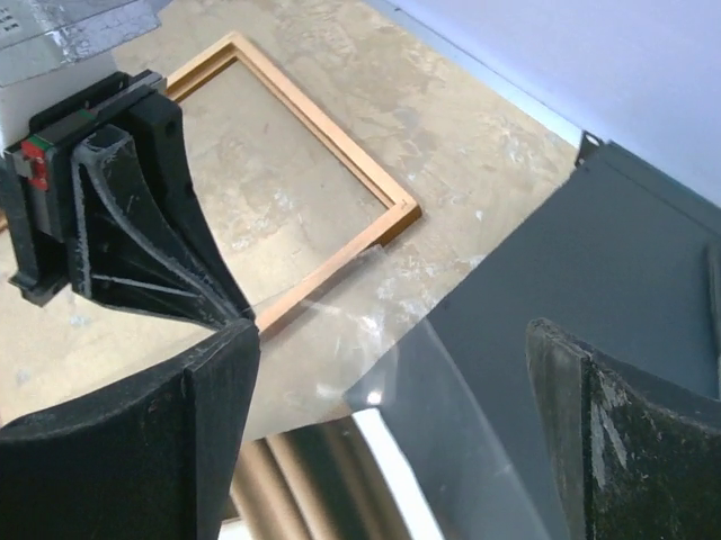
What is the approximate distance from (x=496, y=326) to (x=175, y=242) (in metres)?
0.217

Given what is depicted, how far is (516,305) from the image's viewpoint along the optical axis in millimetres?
341

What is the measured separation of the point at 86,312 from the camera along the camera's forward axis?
1.611ft

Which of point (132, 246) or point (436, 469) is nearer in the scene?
point (132, 246)

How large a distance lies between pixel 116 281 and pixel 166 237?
39 mm

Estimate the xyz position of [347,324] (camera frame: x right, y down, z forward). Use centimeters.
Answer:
(-1.0, 4.6, 41.5)

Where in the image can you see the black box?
(632, 271)

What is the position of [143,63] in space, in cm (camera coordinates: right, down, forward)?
(-26.5, -25.4, 62.2)

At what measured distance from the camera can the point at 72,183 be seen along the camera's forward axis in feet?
0.649

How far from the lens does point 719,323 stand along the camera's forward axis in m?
0.296

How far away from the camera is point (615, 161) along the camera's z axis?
0.365 meters

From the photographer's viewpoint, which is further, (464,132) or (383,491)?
(464,132)

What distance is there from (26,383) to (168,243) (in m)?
0.353

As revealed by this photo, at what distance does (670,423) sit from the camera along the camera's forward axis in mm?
69

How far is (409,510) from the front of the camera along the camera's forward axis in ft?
0.881

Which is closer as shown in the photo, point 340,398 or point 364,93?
point 340,398

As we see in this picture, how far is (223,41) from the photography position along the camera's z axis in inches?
23.13

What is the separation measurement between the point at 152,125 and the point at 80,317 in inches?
13.94
